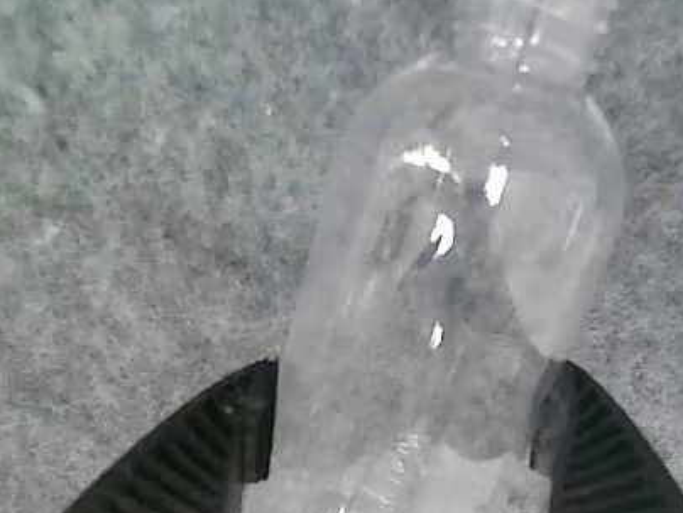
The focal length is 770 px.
Tell me the distance from the camera to the bottle near (455, 264). [mm]

125 millimetres

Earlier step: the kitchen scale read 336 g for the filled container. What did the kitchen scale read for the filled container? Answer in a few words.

336 g

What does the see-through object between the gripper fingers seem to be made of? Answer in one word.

Plastic

Which one is closer to the lens, the spot at (648, 413) or the spot at (325, 237), in this image?

the spot at (325, 237)

The spot at (229, 66) — depth? [mm]

122 millimetres

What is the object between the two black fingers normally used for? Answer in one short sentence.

It is normally used to hold liquids.

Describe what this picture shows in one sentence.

A clear, empty-looking bottle lies between two black ribbed gripper fingers over a mottled grey surface.

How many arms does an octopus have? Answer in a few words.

Eight arms

